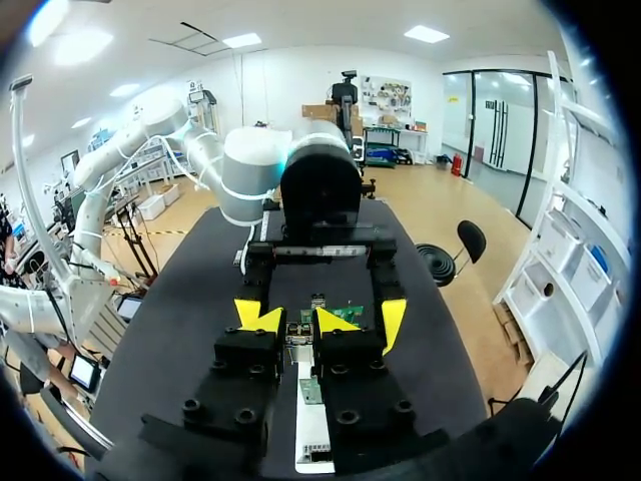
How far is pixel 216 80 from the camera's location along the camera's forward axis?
295.7cm

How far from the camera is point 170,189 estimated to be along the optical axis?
278.6 centimetres

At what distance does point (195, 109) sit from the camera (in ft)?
10.256

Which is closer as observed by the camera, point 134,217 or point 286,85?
point 134,217

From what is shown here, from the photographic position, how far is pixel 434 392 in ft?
0.680

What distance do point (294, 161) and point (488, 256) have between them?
2.206 metres

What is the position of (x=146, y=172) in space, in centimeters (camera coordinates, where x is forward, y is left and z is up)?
(352.9, 358.2, 137.6)

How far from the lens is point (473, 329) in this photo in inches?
37.84

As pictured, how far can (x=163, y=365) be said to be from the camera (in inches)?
10.14

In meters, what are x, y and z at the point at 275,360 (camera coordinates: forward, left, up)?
(0.071, 0.013, -0.049)

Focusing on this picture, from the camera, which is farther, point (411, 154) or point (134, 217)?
point (411, 154)

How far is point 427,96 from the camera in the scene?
10.680 feet

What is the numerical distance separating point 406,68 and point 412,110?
0.964 m

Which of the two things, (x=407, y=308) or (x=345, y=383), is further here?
(x=407, y=308)

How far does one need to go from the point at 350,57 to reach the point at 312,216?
4325mm

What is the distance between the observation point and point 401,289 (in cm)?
14.3

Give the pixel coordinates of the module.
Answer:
(298,348)

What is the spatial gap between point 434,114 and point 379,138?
1.503 meters
